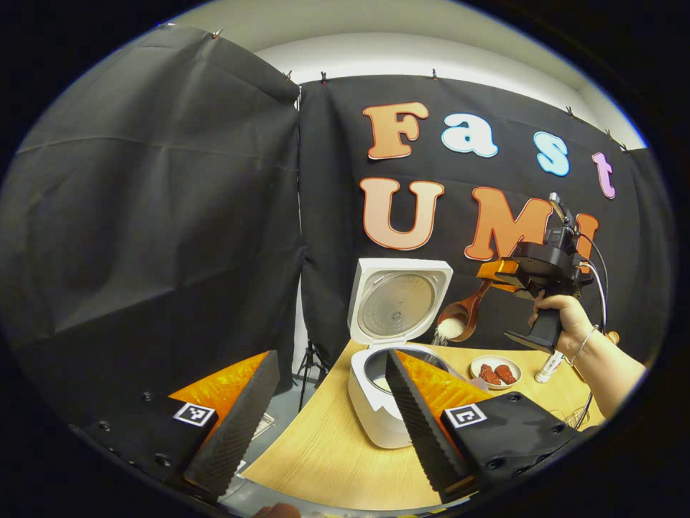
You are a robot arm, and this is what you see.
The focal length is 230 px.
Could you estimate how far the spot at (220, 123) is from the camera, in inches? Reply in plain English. The depth of the spot at (220, 123) is 19.6 in.
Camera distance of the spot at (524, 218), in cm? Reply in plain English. Looking through the camera, the spot at (524, 218) is about 66.5 cm away.
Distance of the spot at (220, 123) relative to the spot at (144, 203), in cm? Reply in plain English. The straight-line distance between the spot at (144, 203) and the spot at (220, 123) is 36.3 cm.
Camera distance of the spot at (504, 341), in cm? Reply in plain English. Looking through the camera, the spot at (504, 341) is about 75.5 cm away.
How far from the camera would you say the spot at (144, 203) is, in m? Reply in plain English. The distance between the lens and the spot at (144, 203) is 0.347 m.
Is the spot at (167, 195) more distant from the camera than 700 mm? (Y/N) N
